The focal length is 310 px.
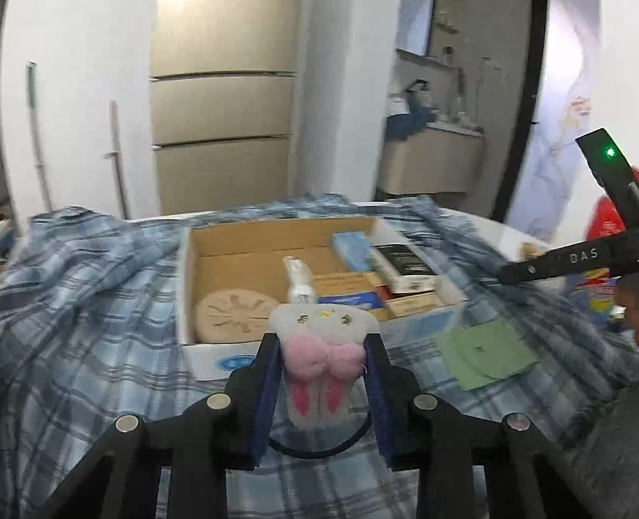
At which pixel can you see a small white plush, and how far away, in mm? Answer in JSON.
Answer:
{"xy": [318, 325], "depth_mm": 120}

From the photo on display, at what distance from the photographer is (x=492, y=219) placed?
6.372 ft

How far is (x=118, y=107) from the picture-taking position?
1.144m

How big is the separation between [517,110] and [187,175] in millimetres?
1936

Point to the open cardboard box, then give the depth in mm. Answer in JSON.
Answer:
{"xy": [219, 243], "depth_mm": 347}

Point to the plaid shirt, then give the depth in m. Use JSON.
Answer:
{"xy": [66, 325], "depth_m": 0.210}

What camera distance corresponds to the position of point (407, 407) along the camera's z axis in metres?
0.074

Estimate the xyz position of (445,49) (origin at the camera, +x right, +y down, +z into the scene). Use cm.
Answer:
(86.9, -145.8, 167.5)

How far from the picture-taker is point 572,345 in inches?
9.33

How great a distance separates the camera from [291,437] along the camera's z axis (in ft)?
0.593

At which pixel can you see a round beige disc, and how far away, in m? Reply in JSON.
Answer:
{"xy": [233, 310], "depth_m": 0.256}

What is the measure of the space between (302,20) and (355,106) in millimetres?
647

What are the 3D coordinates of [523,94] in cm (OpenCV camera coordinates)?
(129.2, -105.4, 147.2)

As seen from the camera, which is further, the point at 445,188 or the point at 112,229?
the point at 445,188

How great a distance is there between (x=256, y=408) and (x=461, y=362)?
228 mm

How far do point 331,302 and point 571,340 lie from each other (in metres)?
0.261

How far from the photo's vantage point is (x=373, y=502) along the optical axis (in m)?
0.143

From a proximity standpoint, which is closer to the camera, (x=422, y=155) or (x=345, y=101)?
(x=345, y=101)

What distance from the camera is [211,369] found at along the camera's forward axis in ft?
0.658

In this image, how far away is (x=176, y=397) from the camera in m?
0.191

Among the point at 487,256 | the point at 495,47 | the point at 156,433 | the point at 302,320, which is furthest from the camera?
the point at 495,47
